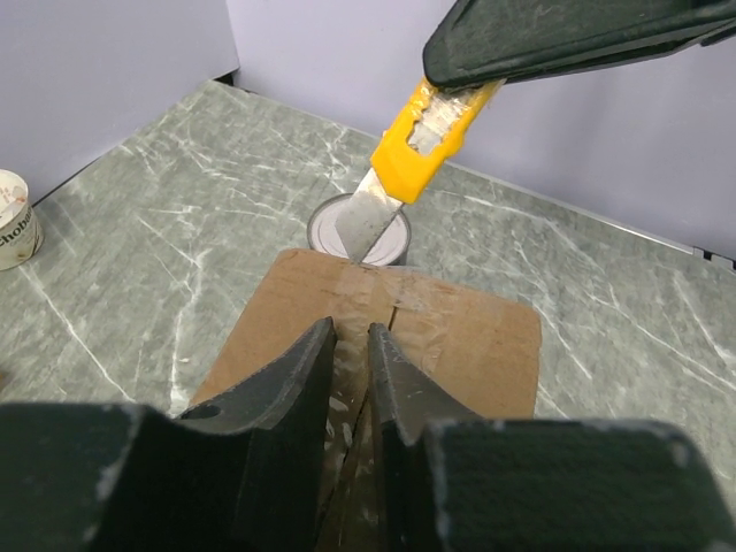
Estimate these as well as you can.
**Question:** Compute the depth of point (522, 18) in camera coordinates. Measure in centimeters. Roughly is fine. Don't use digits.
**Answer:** Thirteen centimetres

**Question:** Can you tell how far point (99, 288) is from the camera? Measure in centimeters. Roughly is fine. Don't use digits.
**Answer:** Forty-two centimetres

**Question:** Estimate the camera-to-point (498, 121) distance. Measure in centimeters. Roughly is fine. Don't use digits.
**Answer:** Fifty-one centimetres

